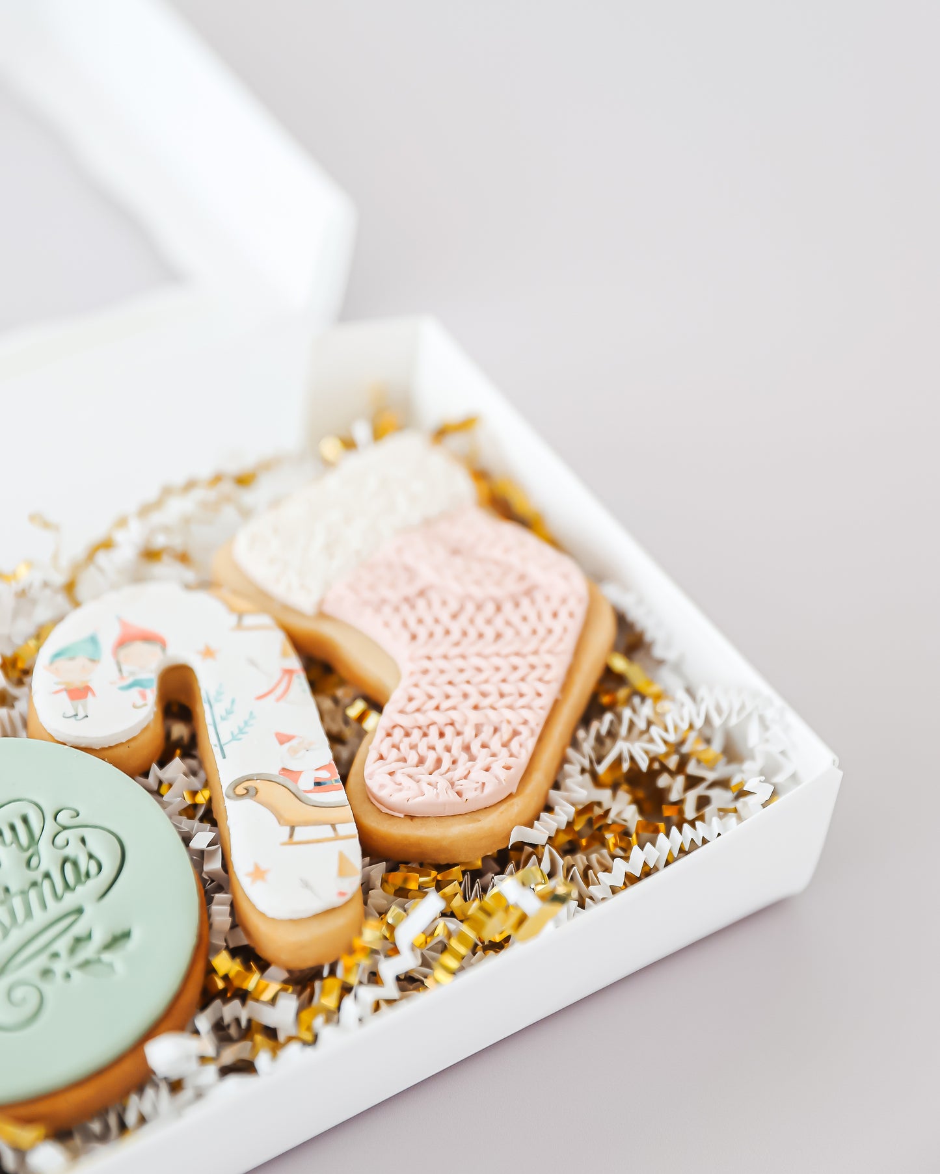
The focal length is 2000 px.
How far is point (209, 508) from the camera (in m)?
0.383
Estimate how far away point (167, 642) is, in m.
0.333
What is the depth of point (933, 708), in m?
0.377
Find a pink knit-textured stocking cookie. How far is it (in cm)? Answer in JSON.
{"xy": [463, 656], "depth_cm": 33.7}
